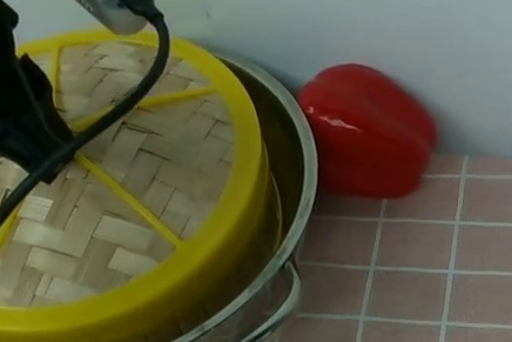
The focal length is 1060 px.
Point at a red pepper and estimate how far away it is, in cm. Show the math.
Location: (370, 120)
Edge pixels: (355, 64), (387, 198)
Apparent size = sqrt((387 - 355)**2 + (198 - 64)**2) = 138 px
Real size ~ 8.5 cm
Depth = focal length * real size / apparent size = 1060 * 8.5 / 138 = 65.3 cm
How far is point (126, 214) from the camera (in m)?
0.57
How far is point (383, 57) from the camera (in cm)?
66.0
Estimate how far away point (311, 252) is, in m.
0.67
